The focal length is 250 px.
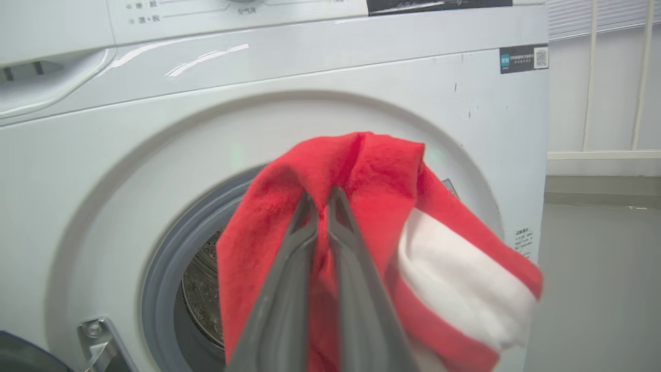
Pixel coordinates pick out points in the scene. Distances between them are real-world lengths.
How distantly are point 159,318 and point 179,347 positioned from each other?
0.142 ft

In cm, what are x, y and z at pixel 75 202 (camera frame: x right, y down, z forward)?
(-20.0, 1.8, 19.4)

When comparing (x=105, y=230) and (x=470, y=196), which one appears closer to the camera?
(x=105, y=230)

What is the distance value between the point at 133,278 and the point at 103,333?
0.213 ft

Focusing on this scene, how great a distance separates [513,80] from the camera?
0.252 m

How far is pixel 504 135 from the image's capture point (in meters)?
0.264

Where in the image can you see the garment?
(382, 175)

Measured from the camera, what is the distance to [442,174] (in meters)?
0.280

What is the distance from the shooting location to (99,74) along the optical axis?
179mm

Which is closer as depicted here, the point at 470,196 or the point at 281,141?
the point at 281,141

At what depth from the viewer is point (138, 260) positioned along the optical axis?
0.231 meters

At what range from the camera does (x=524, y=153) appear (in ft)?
0.907

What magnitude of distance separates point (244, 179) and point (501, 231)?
11.61 inches

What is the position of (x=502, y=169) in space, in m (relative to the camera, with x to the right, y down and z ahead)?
(0.188, -0.010, 0.274)

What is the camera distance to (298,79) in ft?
0.682

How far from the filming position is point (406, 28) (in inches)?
8.64

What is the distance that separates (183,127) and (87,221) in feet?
0.378
